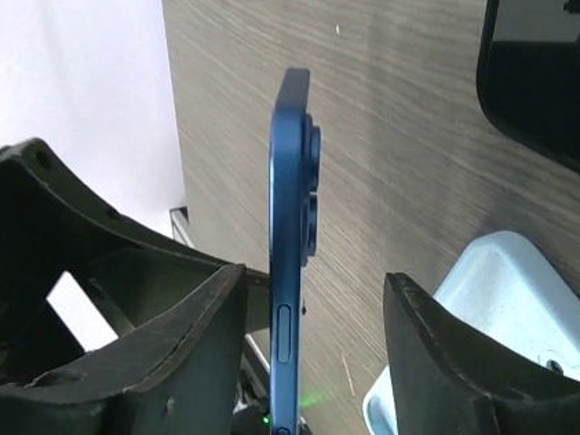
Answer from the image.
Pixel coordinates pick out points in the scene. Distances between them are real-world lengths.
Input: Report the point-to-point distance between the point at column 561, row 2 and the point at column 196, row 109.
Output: about 36.2 cm
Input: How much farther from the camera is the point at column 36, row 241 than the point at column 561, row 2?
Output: about 8.2 cm
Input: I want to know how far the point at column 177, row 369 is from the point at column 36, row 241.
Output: about 14.4 cm
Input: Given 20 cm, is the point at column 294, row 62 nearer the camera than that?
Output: no
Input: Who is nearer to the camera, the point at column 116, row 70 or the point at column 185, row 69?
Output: the point at column 185, row 69
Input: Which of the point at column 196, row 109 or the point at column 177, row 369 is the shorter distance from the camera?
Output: the point at column 177, row 369
